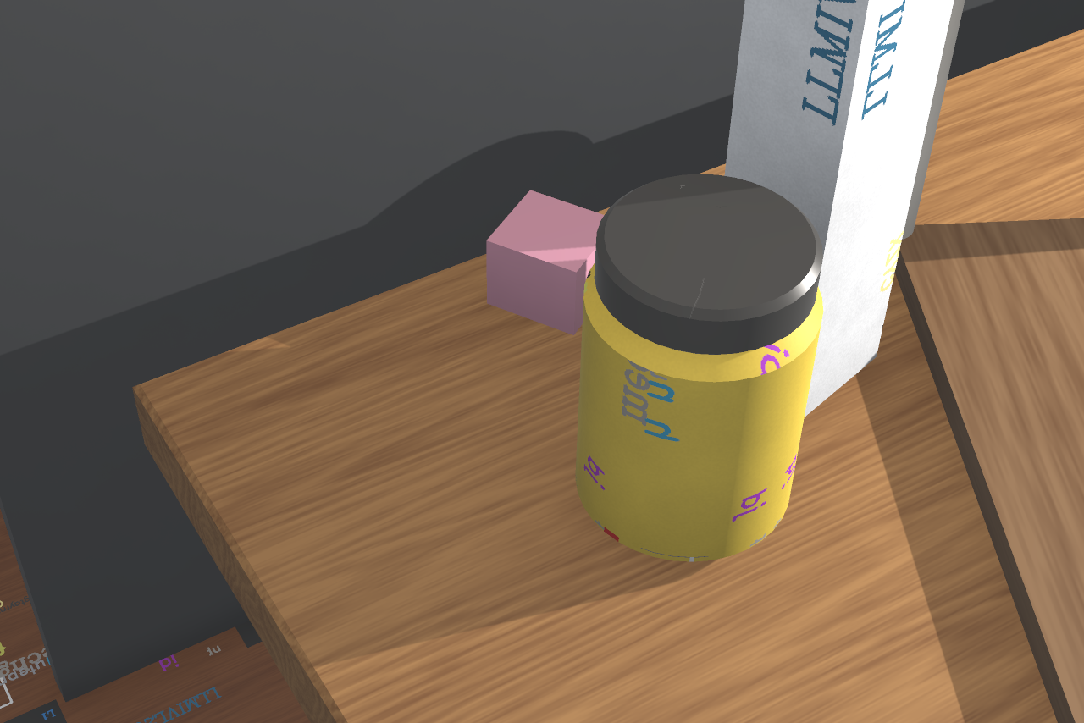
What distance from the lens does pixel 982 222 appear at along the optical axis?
0.559 meters

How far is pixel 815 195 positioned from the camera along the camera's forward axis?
1.458ft

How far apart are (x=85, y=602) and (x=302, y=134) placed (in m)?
0.363

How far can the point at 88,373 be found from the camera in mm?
972

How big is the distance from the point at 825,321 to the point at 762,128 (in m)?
0.065

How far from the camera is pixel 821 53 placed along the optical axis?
41.7 centimetres

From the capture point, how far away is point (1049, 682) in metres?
0.431

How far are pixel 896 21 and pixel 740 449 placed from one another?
115mm

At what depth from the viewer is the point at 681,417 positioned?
0.417 m

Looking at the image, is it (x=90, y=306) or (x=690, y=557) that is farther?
(x=90, y=306)

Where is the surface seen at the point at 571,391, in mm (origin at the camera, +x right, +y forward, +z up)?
(9, 511, -9)

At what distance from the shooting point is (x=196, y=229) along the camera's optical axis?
94.9 cm

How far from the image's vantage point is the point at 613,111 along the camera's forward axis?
107.3cm

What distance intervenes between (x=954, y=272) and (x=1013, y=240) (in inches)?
1.11

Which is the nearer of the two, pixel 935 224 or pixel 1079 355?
pixel 1079 355

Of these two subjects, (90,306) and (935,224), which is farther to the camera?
(90,306)

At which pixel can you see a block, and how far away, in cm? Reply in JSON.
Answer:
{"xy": [543, 261], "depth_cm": 51.5}

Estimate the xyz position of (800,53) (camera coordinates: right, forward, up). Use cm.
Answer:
(6.6, 42.2, 7.9)
